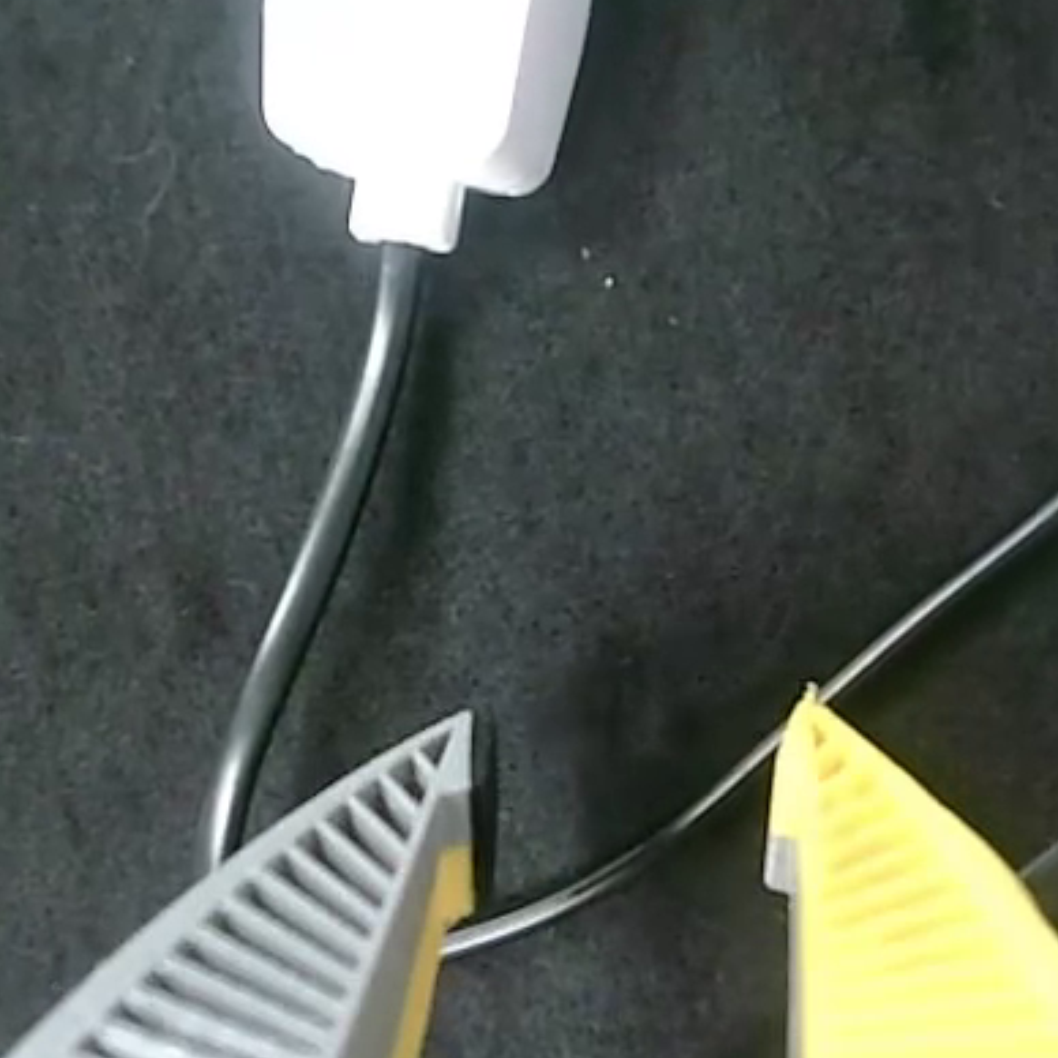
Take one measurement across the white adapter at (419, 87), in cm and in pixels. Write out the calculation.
True size ≈ 3.2 cm
Opposite edges: (263, 87), (571, 87)
Apparent size = 571 - 263 = 308 px
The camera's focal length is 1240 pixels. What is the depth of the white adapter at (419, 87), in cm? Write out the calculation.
Distance = focal length × true size / apparent size = 1240 × 3.2 / 308 = 12.9 cm
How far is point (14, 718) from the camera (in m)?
0.160
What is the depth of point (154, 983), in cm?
9.0
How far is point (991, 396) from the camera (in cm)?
12.5
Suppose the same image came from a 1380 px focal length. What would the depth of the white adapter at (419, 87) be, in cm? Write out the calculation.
Distance = focal length × true size / apparent size = 1380 × 3.2 / 308 = 14.3 cm
